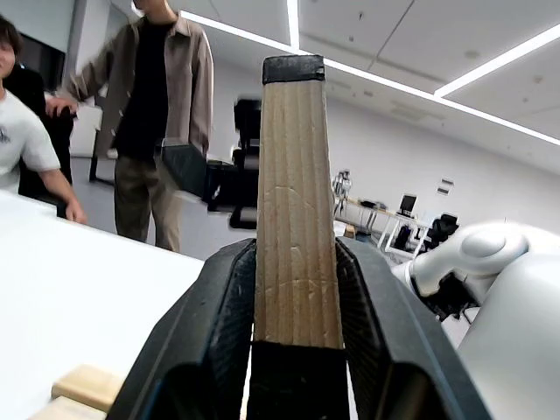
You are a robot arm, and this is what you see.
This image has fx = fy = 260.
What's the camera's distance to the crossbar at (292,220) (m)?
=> roughly 0.09 m
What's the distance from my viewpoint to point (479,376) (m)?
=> roughly 0.22 m
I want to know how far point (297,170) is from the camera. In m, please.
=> roughly 0.10 m
